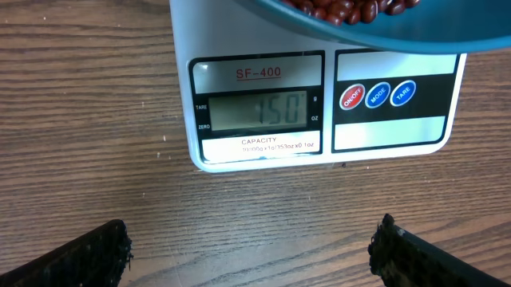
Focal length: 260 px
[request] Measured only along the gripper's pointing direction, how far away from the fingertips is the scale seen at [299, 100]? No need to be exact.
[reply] 6 cm.
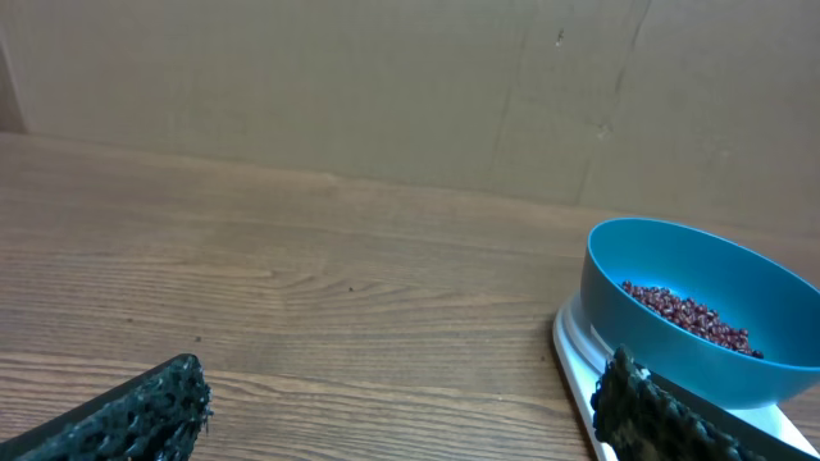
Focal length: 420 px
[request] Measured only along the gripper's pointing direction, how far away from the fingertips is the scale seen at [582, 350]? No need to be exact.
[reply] 17 cm.
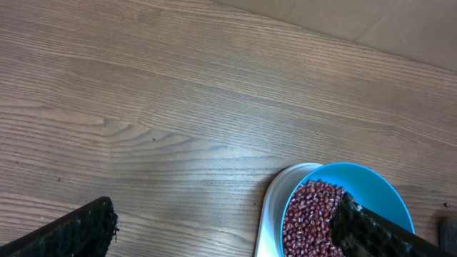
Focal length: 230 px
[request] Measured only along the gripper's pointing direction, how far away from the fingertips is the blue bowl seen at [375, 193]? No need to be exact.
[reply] 16 cm.
